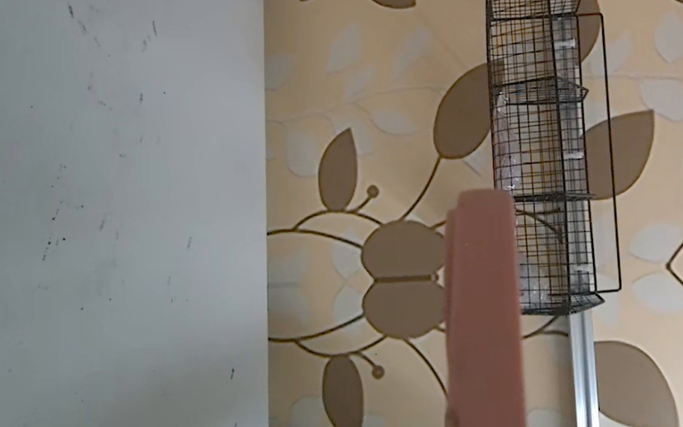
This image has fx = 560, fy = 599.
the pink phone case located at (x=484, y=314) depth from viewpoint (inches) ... 3.4
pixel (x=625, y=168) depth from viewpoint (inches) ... 27.3
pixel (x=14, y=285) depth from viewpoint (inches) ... 17.3
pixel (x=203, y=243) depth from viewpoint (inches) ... 25.4
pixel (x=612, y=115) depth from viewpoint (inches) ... 27.5
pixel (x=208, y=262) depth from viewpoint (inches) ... 25.8
